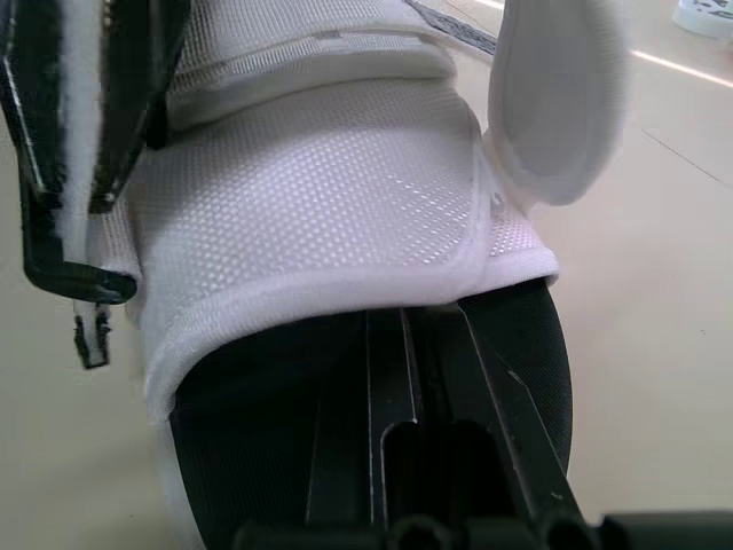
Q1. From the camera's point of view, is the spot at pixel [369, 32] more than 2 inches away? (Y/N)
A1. Y

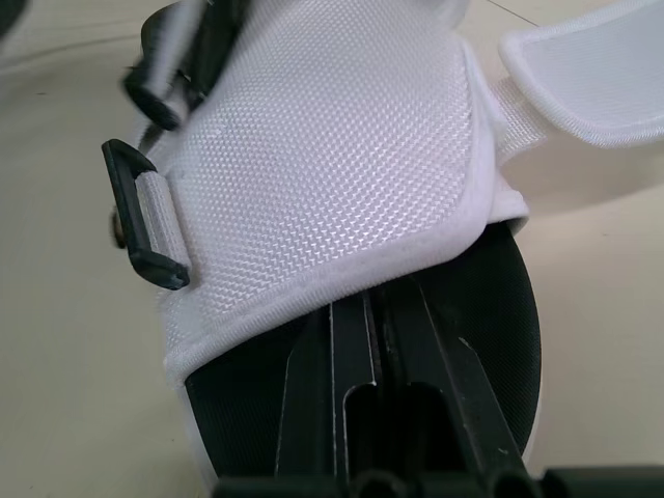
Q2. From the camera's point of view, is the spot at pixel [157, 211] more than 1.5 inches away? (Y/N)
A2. Y

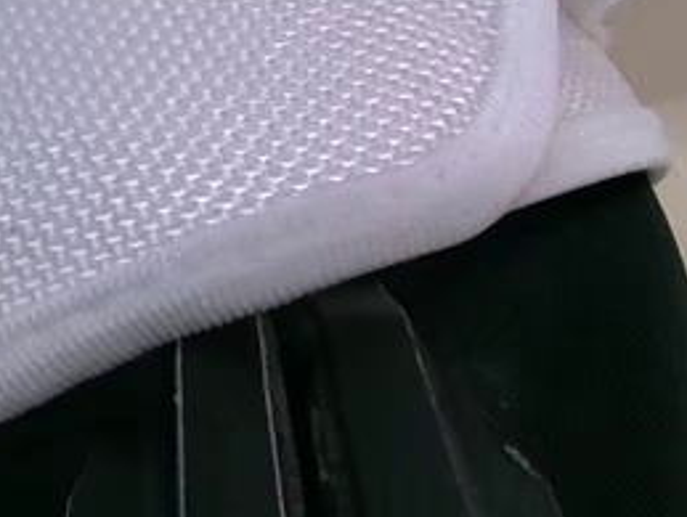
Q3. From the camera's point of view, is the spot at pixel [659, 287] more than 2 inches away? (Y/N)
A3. Y

